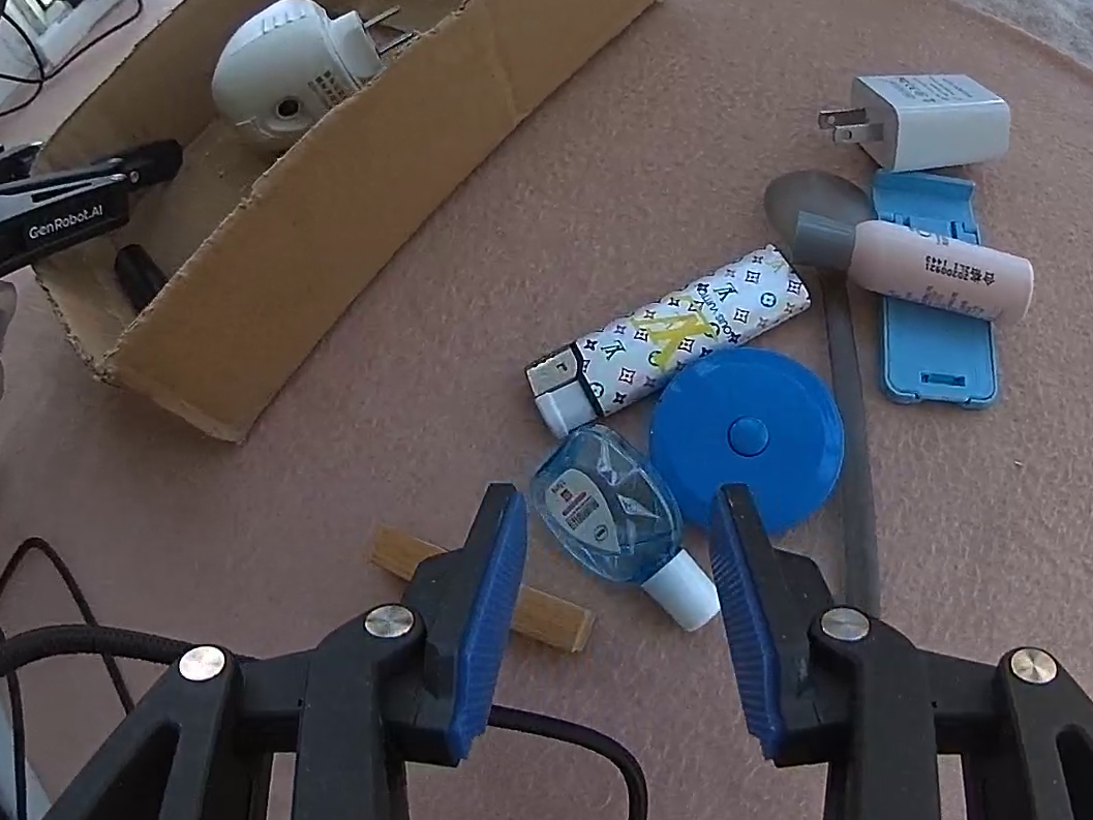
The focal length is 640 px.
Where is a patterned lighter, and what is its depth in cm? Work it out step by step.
Location: (686, 333)
Endpoints: (538, 406), (793, 273)
Span in pixels = sqrt((793 - 538)^2 + (406 - 273)^2) = 288 px
Real span ≈ 8.0 cm
Depth = focal length * real span / span in pixels = 640 * 8.0 / 288 = 17.8 cm
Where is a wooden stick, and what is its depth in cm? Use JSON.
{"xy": [551, 617], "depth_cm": 14.5}
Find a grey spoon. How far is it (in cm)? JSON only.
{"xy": [856, 478], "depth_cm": 15.8}
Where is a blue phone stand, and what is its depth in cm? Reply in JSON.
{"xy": [939, 343], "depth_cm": 16.7}
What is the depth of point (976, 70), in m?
0.218
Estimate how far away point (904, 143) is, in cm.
17.6
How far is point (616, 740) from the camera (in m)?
0.137
